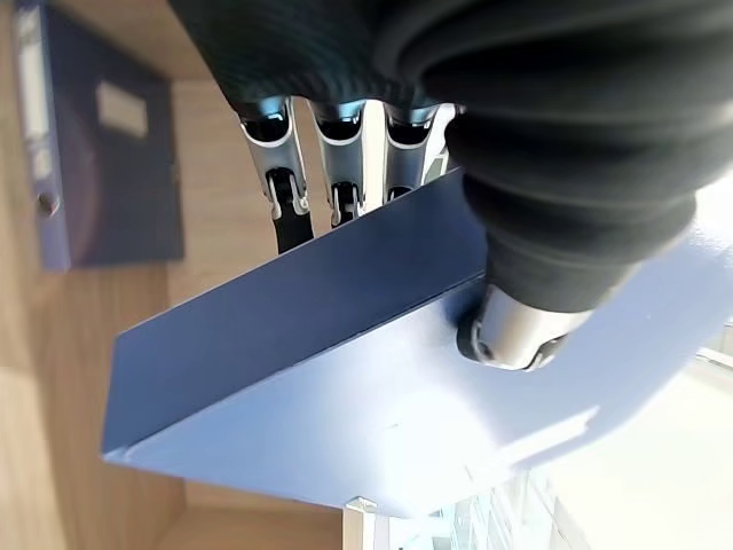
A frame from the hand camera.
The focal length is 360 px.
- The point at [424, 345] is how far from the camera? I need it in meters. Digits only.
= 0.110
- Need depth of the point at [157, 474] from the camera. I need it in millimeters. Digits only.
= 609
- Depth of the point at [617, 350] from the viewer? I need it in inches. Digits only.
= 6.2
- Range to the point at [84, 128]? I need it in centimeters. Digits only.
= 42.0
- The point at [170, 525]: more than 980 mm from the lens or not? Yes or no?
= No.
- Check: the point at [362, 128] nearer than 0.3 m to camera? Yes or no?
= Yes.
